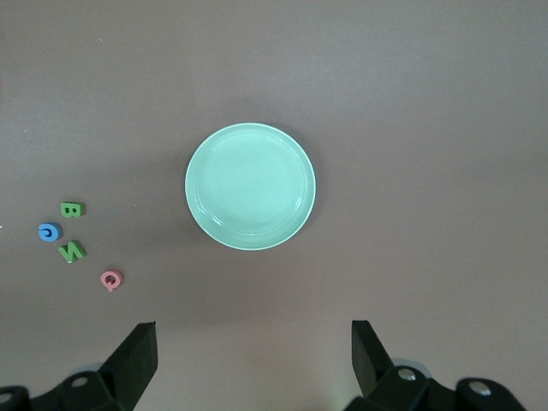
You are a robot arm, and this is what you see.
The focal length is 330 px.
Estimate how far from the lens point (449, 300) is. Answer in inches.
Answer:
23.0 inches
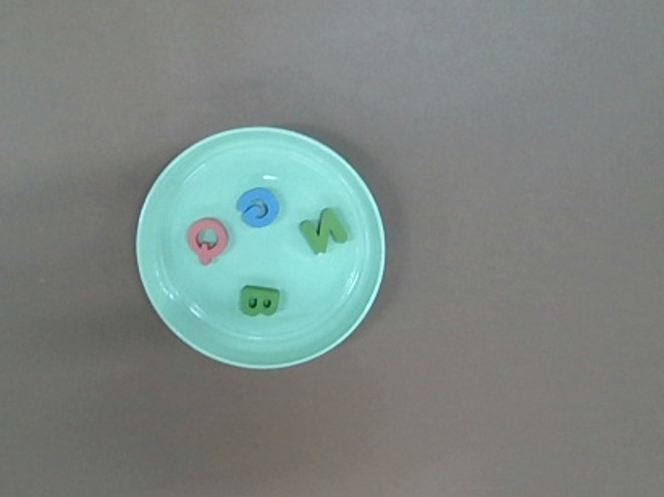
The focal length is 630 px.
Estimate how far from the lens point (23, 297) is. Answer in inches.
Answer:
20.8 inches
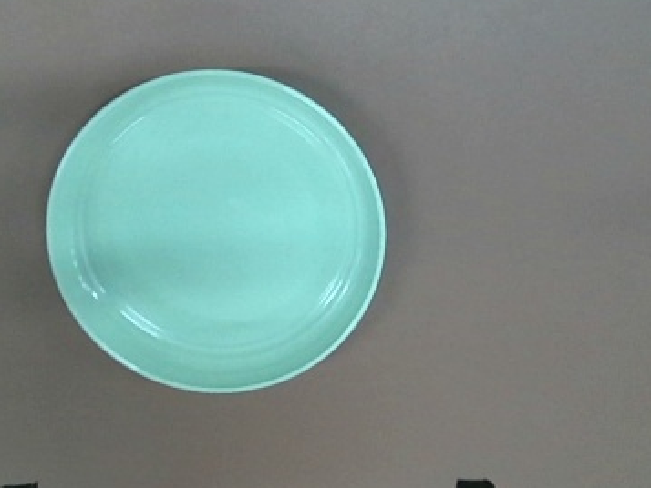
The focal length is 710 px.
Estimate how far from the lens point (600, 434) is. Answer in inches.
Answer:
19.4 inches
